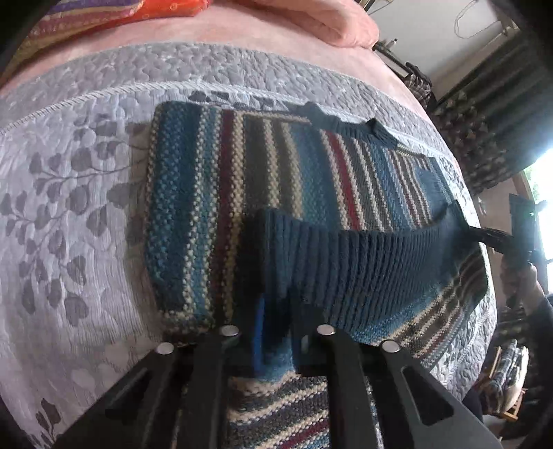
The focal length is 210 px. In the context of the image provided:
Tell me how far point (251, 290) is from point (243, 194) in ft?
0.21

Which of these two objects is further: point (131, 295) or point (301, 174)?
point (301, 174)

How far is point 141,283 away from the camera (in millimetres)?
122

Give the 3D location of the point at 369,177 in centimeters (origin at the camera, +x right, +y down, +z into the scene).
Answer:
(10.3, -6.4, 21.4)

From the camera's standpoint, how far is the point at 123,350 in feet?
0.33

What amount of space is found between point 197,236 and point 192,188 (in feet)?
0.11

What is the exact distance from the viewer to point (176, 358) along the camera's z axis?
6.1 cm

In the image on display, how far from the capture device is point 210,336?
0.07m

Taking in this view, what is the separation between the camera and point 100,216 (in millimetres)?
119

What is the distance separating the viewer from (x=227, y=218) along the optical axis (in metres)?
0.14

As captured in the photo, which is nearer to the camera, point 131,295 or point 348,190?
point 131,295

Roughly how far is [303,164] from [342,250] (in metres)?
0.08

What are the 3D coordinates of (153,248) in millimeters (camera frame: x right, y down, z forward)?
(-72, 8, 108)

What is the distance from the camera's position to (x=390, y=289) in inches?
6.70

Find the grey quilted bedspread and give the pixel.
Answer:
(76, 207)

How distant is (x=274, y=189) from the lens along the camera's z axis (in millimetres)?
155

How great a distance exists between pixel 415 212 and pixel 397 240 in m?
0.11

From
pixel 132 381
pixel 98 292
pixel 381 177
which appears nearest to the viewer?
pixel 132 381
